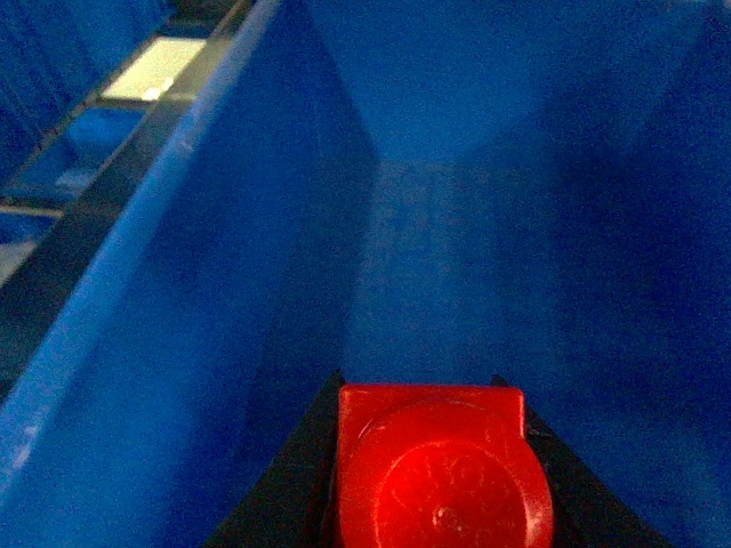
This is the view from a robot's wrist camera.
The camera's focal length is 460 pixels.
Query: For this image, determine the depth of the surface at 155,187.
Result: About 200 mm
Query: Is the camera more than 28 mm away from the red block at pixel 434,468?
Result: Yes
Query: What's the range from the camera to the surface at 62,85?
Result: About 551 mm
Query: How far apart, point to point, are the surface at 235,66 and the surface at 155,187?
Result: About 112 mm
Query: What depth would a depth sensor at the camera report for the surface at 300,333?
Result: About 358 mm
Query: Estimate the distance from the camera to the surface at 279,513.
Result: About 61 mm
